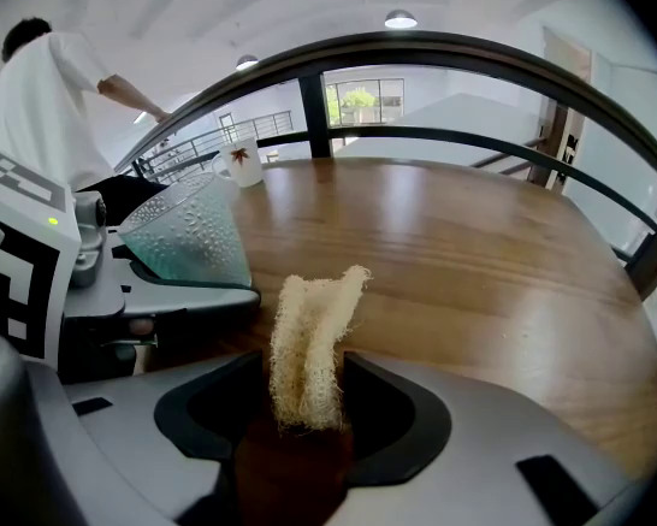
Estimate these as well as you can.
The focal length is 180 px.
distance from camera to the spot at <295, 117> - 44.8 cm
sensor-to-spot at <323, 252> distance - 17.9 cm
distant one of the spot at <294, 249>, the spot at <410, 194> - the spot at <410, 194>
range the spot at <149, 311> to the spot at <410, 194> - 30.5 cm
